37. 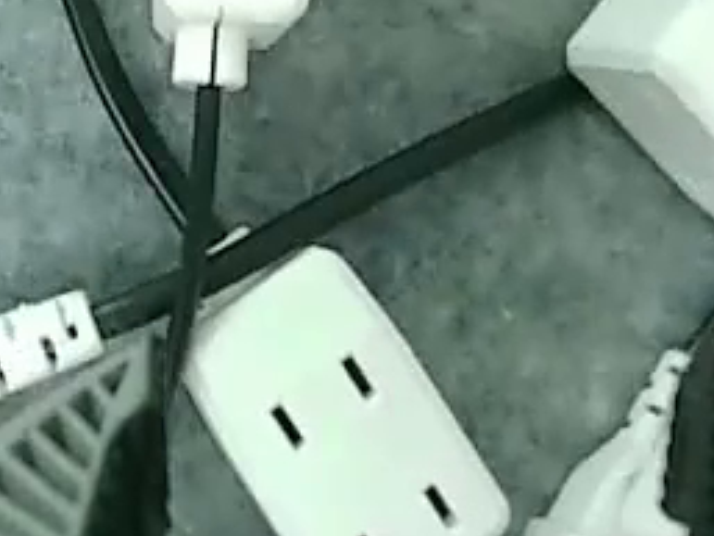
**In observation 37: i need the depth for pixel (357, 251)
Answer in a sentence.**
Seen from the camera, pixel (357, 251) lies at a depth of 17.8 cm.

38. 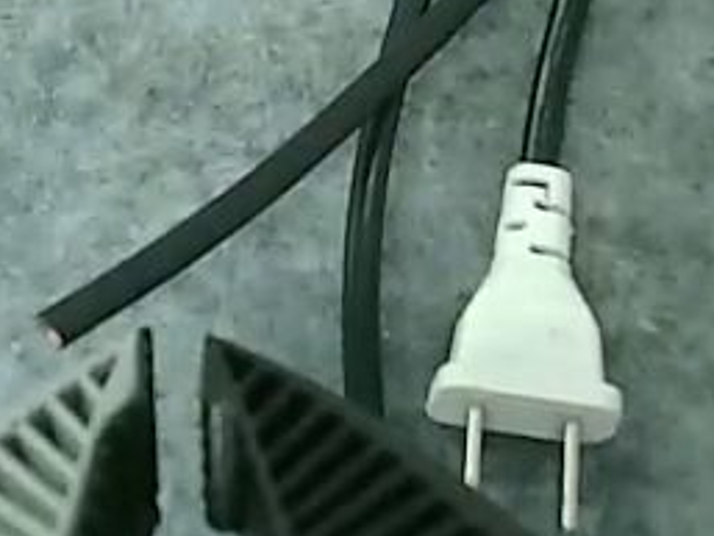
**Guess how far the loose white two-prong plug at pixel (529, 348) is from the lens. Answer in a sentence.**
Measured from the camera, the loose white two-prong plug at pixel (529, 348) is 15.0 cm away.

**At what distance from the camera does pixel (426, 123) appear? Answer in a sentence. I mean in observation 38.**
Along the camera's viewing axis, pixel (426, 123) is 16.6 cm out.

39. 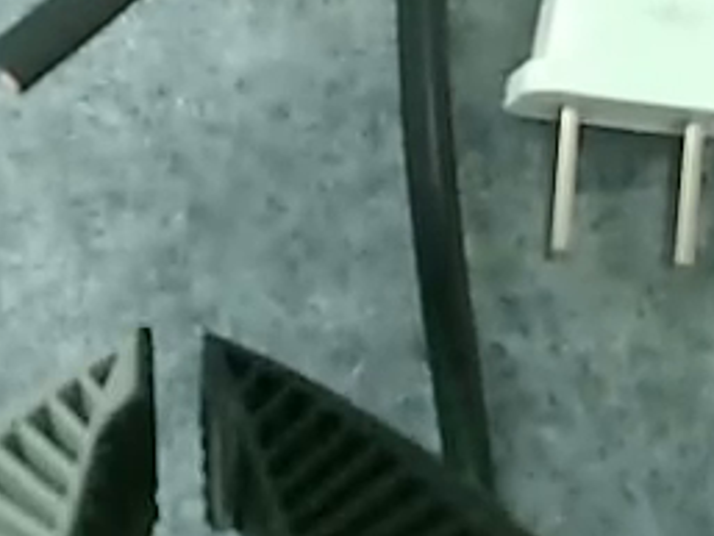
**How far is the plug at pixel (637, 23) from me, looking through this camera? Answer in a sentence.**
The distance from the camera to the plug at pixel (637, 23) is 13.7 cm.

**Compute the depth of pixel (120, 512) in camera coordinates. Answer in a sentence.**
Along the camera's viewing axis, pixel (120, 512) is 11.1 cm out.

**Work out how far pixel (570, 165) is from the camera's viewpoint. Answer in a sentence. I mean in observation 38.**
Pixel (570, 165) lies at roughly 16.7 cm from the camera.

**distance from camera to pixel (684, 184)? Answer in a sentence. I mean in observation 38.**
The distance from the camera to pixel (684, 184) is 16.8 cm.

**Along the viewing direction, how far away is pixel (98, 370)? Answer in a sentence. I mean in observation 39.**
The distance from the camera to pixel (98, 370) is 11.9 cm.

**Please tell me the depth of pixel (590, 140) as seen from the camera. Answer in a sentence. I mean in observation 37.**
The depth at pixel (590, 140) is 18.2 cm.

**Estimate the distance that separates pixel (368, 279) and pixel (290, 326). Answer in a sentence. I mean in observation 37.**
Measured in 3D, the distance from pixel (368, 279) to pixel (290, 326) is 2.3 cm.

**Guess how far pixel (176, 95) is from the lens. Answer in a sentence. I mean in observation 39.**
The depth of pixel (176, 95) is 14.6 cm.

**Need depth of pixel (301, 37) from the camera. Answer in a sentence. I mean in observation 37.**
Relative to the camera, pixel (301, 37) sits at a depth of 16.9 cm.

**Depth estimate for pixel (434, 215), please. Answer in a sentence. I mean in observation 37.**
Pixel (434, 215) sits 18.0 cm from the camera.

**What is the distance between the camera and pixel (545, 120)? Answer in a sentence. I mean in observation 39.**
The z-distance from the camera to pixel (545, 120) is 14.8 cm.

